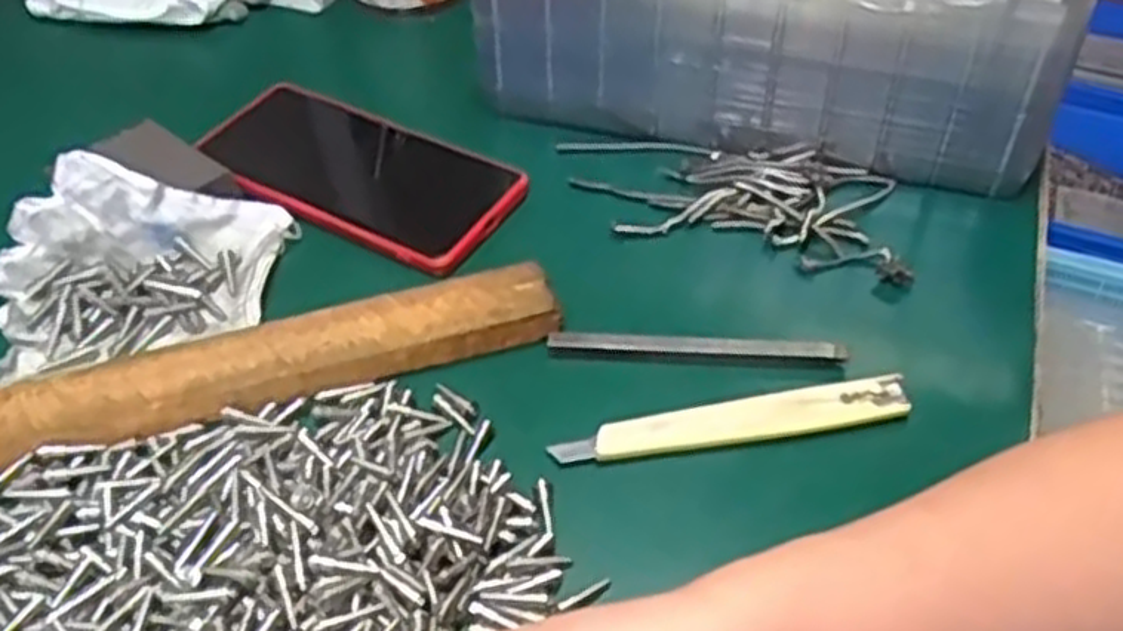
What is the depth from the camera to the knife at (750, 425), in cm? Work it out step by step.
Edges: (546, 450), (906, 395)
True size parallel to the image plane ≈ 14.5 cm
Apparent size = √((906 − 546)² + (450 − 395)²) = 364 px
Focal length ≈ 1020 px
Distance from the camera = focal length × true size / apparent size = 1020 × 14.5 / 364 = 40.6 cm
